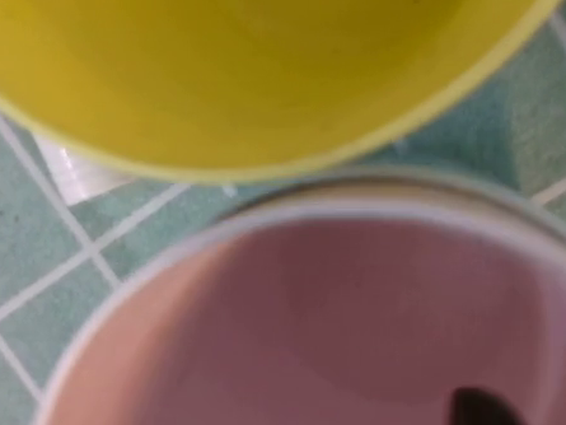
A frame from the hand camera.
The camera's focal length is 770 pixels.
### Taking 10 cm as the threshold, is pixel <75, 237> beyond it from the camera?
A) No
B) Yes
B

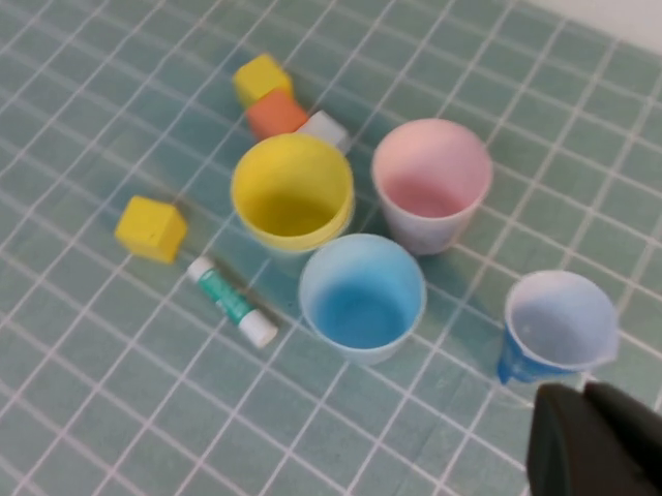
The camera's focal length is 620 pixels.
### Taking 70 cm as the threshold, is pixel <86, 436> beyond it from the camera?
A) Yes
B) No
B

